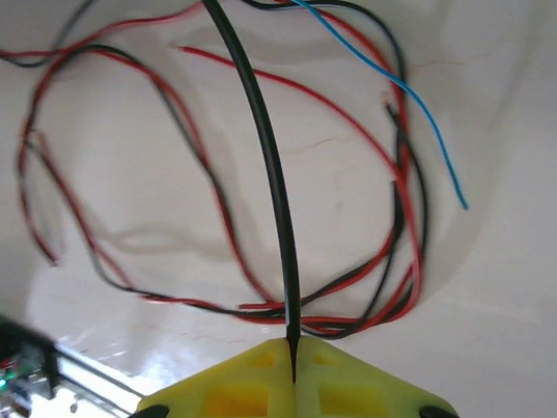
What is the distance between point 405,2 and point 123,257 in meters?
0.262

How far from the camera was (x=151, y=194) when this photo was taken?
0.287 meters

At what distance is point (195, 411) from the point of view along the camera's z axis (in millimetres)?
62

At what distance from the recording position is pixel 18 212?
383 millimetres

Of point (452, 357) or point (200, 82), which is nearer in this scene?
point (452, 357)

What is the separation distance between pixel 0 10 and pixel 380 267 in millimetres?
341

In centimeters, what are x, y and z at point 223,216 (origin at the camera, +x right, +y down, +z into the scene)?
(-3.4, 0.5, 25.4)

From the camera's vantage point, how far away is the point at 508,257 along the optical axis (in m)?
0.182

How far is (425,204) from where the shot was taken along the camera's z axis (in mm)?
193

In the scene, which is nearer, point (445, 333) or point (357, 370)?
point (357, 370)

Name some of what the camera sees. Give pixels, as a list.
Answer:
- black cable [271, 173]
- blue cable [433, 123]

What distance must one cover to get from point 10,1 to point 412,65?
30.4 cm

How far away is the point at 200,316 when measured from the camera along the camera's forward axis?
0.294 m

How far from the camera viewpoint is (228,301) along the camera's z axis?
0.906 ft

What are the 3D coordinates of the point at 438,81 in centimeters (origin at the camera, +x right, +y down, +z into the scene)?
(7.1, -5.6, 17.8)

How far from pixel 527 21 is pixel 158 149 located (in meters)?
0.215

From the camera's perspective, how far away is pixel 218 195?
0.832 ft

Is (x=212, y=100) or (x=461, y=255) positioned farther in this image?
(x=212, y=100)
